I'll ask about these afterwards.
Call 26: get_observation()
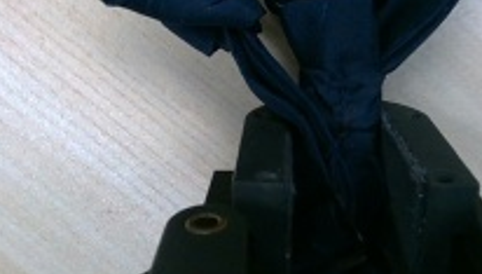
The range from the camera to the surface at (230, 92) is 11.9 cm.
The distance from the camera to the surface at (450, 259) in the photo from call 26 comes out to 7.3 cm.
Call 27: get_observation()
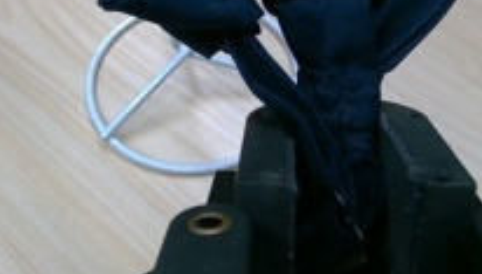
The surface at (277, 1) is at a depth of 8.9 cm.
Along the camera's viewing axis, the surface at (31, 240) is 27.9 cm out.
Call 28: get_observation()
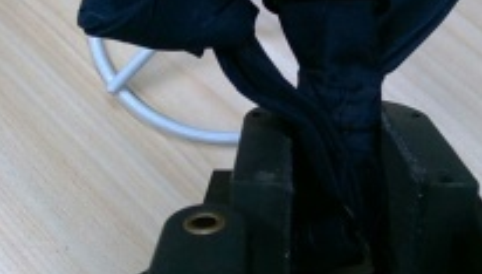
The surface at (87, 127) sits 23.1 cm from the camera.
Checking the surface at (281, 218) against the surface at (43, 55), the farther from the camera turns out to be the surface at (43, 55).
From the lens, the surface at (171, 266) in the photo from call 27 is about 6.3 cm away.
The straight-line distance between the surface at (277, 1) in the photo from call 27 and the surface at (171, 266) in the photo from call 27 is 4.9 cm.
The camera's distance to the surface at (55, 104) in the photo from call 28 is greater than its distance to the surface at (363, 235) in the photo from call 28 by 14.6 cm.
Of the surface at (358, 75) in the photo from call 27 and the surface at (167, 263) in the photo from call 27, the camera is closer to the surface at (167, 263) in the photo from call 27.
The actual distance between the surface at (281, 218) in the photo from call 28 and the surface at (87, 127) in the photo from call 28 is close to 17.3 cm.
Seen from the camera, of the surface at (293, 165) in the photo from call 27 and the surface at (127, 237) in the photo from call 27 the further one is the surface at (127, 237) in the photo from call 27.
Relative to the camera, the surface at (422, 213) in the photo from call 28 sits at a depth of 7.2 cm.
